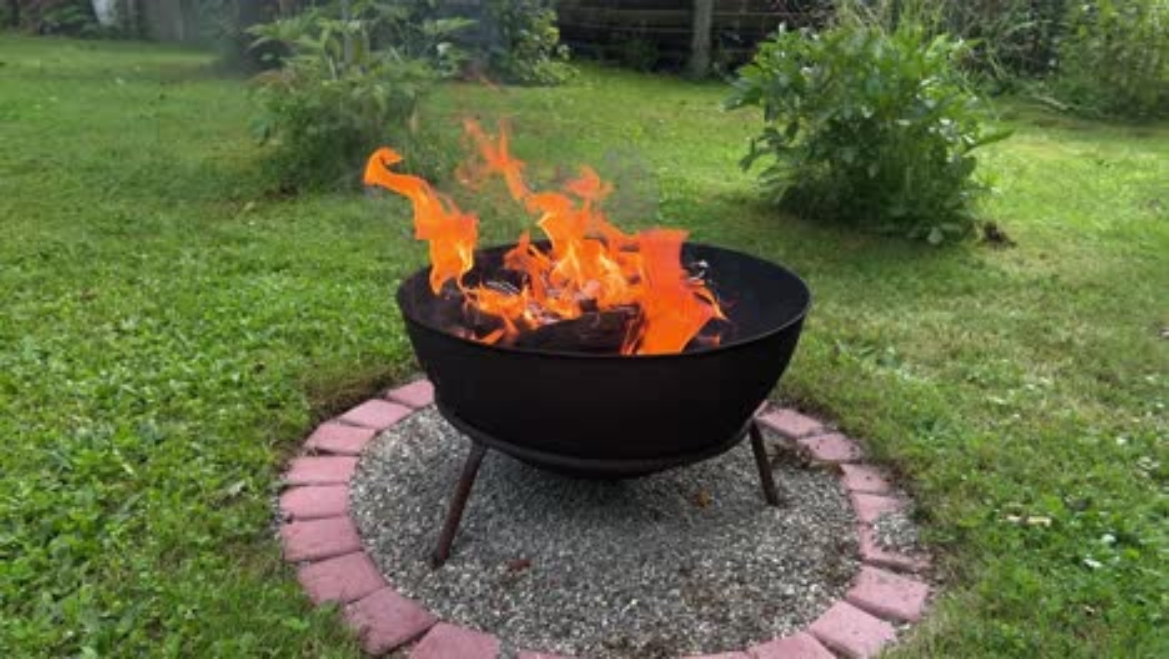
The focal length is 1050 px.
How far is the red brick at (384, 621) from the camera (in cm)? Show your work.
Opposite edges: (364, 649), (431, 614)
Real span ~ 14.4 cm
Span in pixels = sqrt((431 - 364)**2 + (649 - 614)**2) = 76 px
Depth = focal length * real span / span in pixels = 1050 * 14.4 / 76 = 198.9 cm
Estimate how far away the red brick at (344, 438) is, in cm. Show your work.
Opposite edges: (304, 446), (375, 432)
Real span ~ 18.5 cm
Span in pixels = sqrt((375 - 304)**2 + (446 - 432)**2) = 72 px
Depth = focal length * real span / span in pixels = 1050 * 18.5 / 72 = 269.8 cm
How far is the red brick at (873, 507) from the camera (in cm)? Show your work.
Opposite edges: (853, 508), (901, 503)
Real span ~ 11.1 cm
Span in pixels = sqrt((901 - 853)**2 + (508 - 503)**2) = 48 px
Depth = focal length * real span / span in pixels = 1050 * 11.1 / 48 = 242.8 cm
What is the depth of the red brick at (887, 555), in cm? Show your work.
Opposite edges: (858, 526), (926, 569)
Real span ~ 17.1 cm
Span in pixels = sqrt((926 - 858)**2 + (569 - 526)**2) = 80 px
Depth = focal length * real span / span in pixels = 1050 * 17.1 / 80 = 224.4 cm
